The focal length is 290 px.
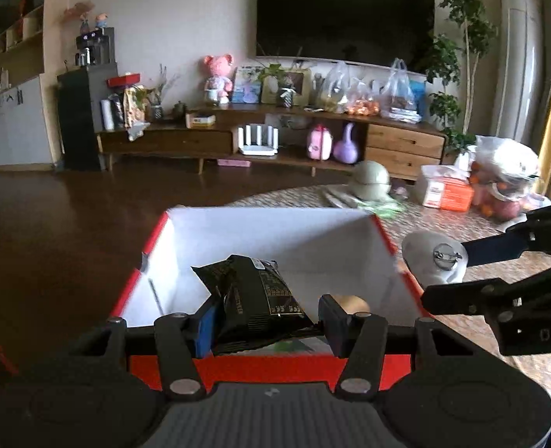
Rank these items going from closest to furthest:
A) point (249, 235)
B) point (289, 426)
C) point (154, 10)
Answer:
point (289, 426) < point (249, 235) < point (154, 10)

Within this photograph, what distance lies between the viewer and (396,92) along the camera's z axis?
1.591 m

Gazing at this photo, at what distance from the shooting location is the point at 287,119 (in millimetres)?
1960

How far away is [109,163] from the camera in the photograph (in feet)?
6.709

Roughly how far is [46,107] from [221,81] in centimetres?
171.0

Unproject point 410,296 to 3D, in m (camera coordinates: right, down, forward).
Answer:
(0.128, 0.068, 0.248)

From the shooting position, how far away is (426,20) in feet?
4.403

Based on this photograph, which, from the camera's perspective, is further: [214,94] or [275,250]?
[214,94]

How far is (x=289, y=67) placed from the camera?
5.782 ft

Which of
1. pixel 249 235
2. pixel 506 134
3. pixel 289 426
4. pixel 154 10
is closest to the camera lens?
pixel 289 426

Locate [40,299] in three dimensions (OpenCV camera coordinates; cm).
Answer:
(-107.0, 33.8, 96.9)

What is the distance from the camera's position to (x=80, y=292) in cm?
104.7

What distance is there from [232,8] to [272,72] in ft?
1.898

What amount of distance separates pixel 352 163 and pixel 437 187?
3.972ft

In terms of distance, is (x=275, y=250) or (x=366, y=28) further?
(x=366, y=28)

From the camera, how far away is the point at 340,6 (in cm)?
143.0

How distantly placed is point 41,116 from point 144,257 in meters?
2.803

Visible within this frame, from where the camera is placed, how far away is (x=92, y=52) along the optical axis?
5.686 ft

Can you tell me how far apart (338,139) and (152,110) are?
142.4 cm

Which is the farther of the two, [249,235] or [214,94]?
[214,94]

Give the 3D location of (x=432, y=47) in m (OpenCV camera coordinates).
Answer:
(0.920, -1.034, 1.283)

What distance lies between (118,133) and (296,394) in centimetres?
230.0

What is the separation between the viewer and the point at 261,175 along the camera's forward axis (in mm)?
1997
